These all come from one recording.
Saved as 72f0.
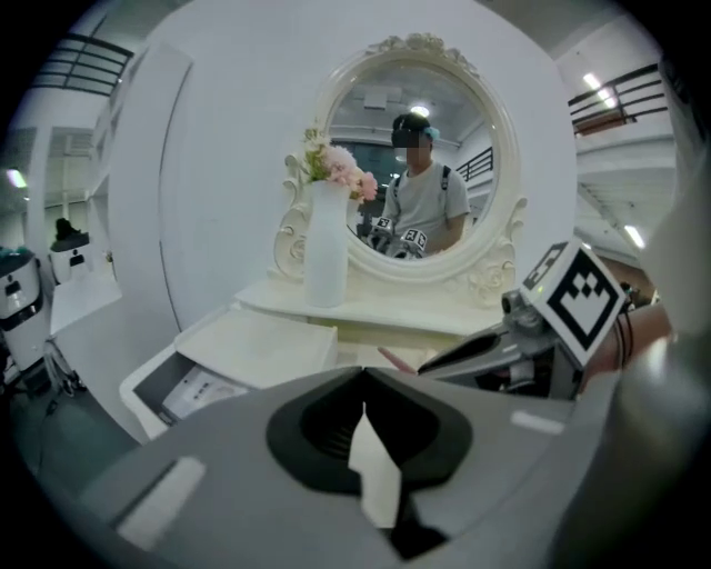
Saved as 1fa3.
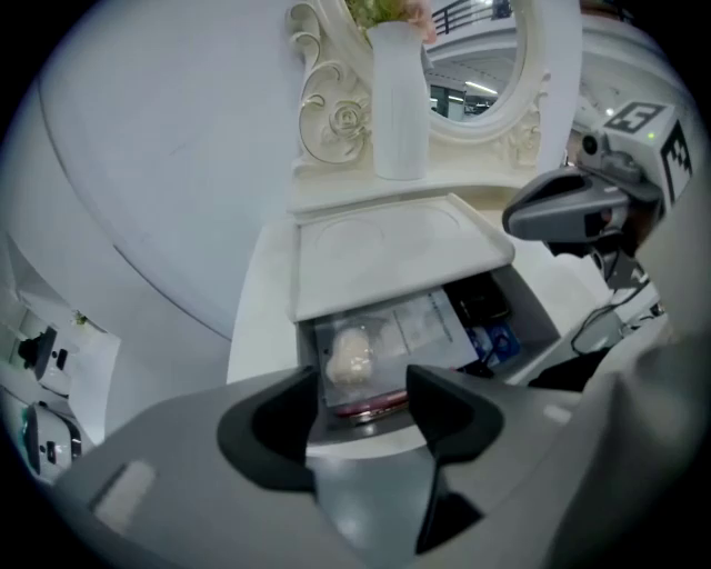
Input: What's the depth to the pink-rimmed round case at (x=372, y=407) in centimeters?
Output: About 13.5 centimetres
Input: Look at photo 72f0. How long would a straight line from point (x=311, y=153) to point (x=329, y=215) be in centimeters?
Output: About 11.2 centimetres
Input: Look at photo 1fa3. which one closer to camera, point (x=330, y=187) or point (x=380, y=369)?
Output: Point (x=380, y=369)
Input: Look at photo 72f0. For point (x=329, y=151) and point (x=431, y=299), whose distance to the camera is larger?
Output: Point (x=431, y=299)
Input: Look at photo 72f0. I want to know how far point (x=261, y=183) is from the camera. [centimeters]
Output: About 40.0 centimetres
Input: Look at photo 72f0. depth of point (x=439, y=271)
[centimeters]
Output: About 38.5 centimetres
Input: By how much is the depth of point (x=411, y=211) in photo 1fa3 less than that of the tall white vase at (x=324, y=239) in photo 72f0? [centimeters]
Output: 9.2 centimetres
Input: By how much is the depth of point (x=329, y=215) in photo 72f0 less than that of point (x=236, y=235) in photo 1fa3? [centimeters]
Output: 8.7 centimetres
